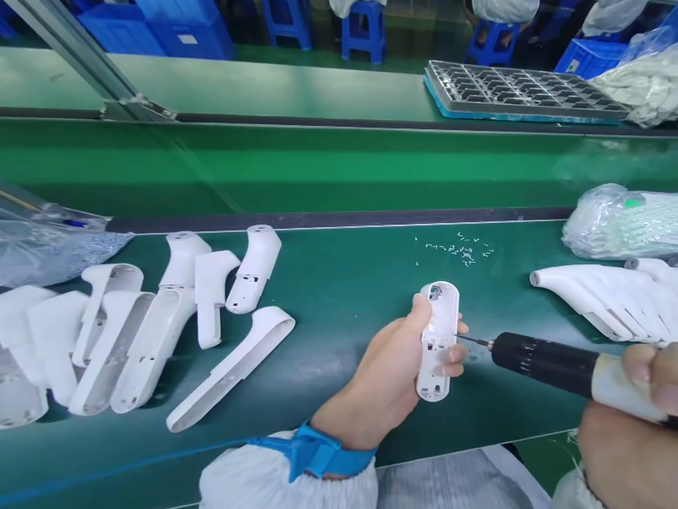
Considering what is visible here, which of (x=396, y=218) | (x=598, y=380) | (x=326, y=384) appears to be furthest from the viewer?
(x=396, y=218)

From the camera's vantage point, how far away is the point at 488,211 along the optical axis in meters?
0.38

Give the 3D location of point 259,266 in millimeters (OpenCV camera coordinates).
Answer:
(-91, 20, 357)

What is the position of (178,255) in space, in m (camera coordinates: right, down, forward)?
(-0.177, 0.003, 0.368)

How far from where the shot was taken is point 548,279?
0.27m

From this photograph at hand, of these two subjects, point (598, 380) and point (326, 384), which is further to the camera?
point (326, 384)

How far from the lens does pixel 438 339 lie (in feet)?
0.76

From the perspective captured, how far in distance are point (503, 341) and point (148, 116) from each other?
73.5 cm

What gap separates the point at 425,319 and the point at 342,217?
24.7 cm

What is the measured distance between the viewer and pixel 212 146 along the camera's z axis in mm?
708

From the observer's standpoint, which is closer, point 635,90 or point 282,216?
point 282,216

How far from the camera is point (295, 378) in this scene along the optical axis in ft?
0.93

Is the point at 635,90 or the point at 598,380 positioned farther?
the point at 635,90

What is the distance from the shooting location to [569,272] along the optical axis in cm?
26.9

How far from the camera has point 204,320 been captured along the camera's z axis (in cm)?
30.6

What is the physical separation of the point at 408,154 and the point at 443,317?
2.872 feet

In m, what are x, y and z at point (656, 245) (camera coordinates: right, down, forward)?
(0.458, -0.021, 0.265)

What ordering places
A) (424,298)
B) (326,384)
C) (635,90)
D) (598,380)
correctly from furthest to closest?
(635,90), (326,384), (424,298), (598,380)

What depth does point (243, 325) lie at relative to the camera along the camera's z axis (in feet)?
1.08

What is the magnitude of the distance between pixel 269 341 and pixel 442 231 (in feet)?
0.96

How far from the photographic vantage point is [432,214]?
0.39m

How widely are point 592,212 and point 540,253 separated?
0.11 meters

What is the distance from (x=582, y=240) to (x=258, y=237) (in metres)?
0.45
